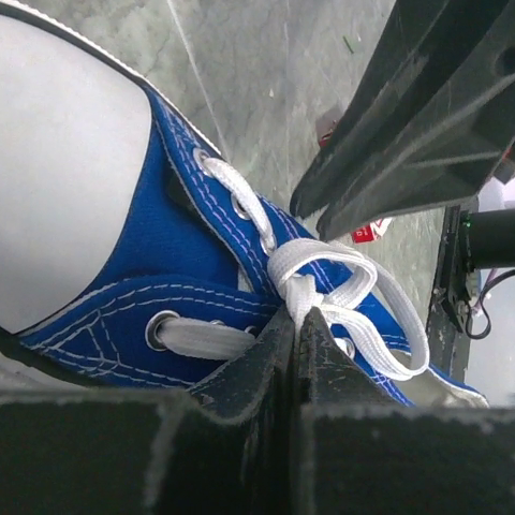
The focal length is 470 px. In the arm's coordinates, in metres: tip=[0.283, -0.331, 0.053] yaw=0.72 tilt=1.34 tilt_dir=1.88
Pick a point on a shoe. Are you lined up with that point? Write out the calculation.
Shoe: at (86, 262)
Spot straight below the gripper: (296, 315)
Offset right in the picture ≈ -0.072 m
Offset up in the picture ≈ 0.005 m
Picture right, in the arm's axes = (cos(yaw), sin(yaw)) = (cos(0.72), sin(0.72)) = (0.752, 0.659)
Picture up, in the arm's axes = (-sin(yaw), cos(yaw)) = (-0.659, 0.752)
Move = offset right · picture right + offset up · picture up = -0.072 · (0.752, 0.659) + 0.005 · (-0.659, 0.752) = (-0.057, -0.044) m
Target = tip + move = (0.283, -0.331) + (-0.057, -0.044) = (0.226, -0.375) m
Distance to move = √((-0.057)² + (-0.044)²) = 0.072 m
Lined up (within 0.02 m)? 0.072 ≥ 0.02, so no
